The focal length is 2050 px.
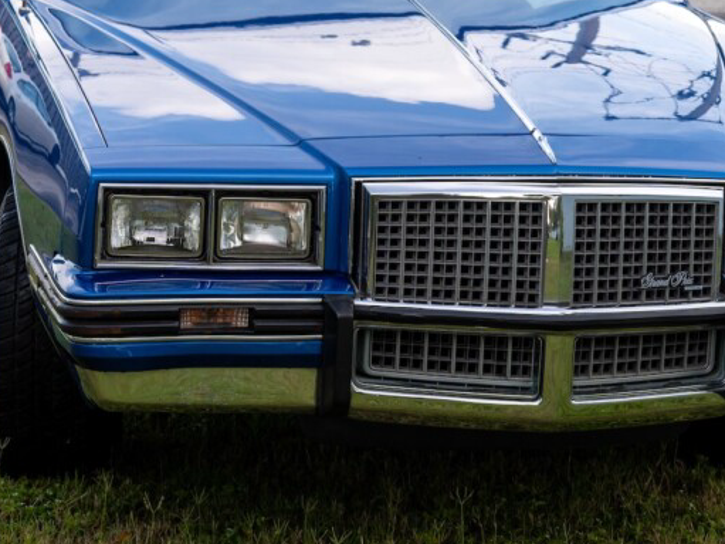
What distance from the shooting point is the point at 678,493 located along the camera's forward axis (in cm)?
483

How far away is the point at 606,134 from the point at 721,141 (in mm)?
252

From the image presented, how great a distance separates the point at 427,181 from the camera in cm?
400

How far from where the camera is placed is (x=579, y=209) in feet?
13.2

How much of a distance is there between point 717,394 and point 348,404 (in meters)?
0.75

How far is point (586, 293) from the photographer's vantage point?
13.3ft

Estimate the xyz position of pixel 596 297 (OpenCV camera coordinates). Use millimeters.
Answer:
(463, 51, 4055)

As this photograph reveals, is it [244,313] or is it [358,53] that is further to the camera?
[358,53]

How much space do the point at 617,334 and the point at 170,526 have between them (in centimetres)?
112

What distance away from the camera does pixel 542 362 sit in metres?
4.03

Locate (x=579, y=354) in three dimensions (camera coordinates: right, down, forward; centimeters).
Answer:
(43, 16, 406)

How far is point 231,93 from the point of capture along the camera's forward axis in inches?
173

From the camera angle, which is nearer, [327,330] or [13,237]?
[327,330]

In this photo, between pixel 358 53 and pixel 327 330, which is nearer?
pixel 327 330

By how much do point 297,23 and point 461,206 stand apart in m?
1.12

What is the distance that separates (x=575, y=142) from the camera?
162 inches

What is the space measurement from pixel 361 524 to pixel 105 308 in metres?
0.93

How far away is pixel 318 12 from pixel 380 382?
52.9 inches

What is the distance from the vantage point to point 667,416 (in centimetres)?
413

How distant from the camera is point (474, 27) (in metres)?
4.94

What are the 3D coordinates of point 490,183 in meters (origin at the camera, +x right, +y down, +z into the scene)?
(0.25, -0.17, 4.00)
